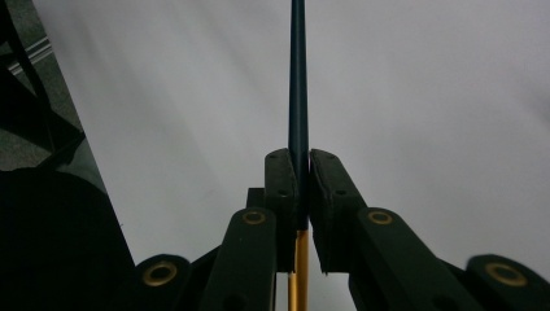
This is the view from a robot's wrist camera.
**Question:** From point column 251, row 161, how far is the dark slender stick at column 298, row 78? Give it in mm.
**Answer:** 120

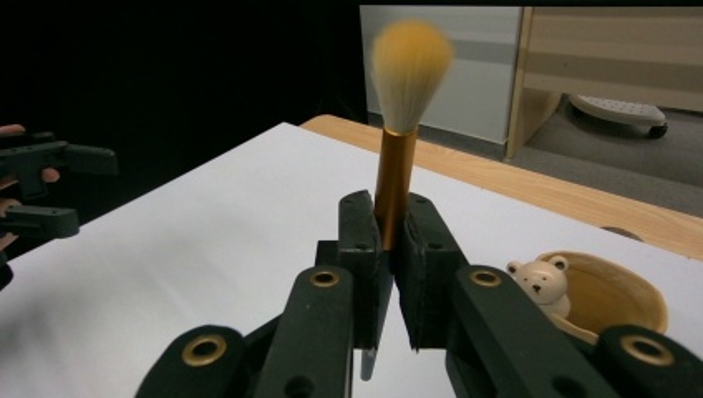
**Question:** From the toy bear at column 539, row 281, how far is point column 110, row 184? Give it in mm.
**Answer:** 1108

